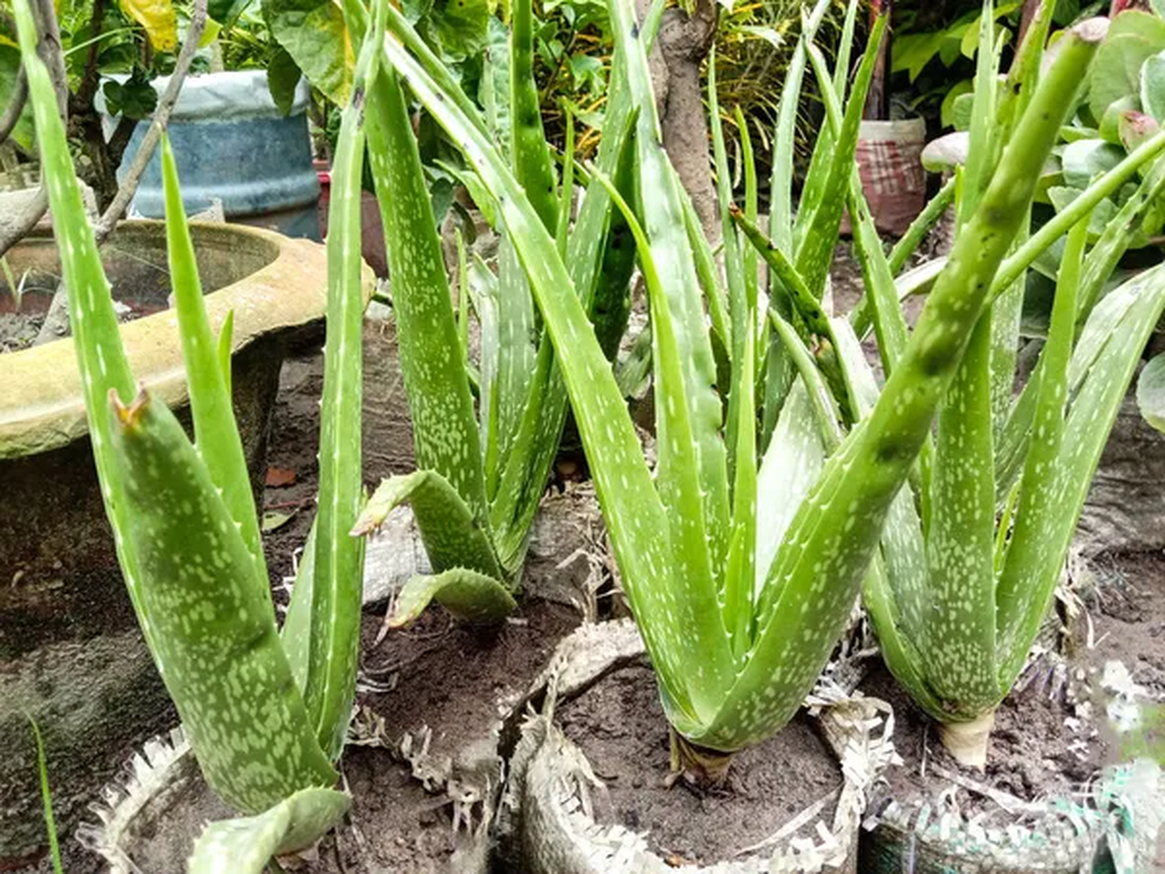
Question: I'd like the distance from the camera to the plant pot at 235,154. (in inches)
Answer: 81.6 inches

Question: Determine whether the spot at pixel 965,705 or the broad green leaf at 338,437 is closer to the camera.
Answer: the broad green leaf at 338,437

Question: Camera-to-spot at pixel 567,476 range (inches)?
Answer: 46.6 inches

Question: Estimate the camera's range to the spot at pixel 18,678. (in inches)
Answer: 40.8 inches

